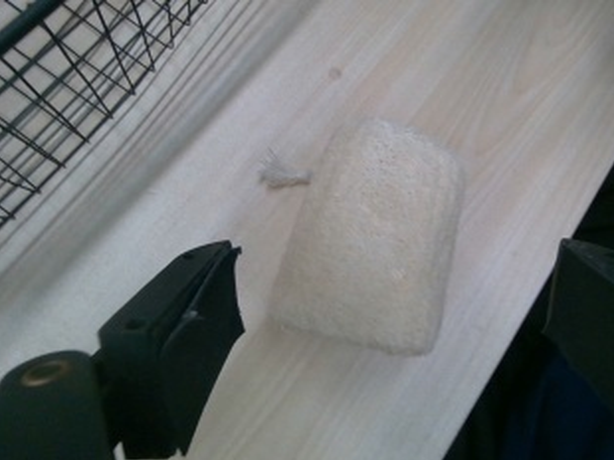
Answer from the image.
Q1. Determine the physical width of the loofah sponge at (359, 286).
A1. Approximately 5.6cm.

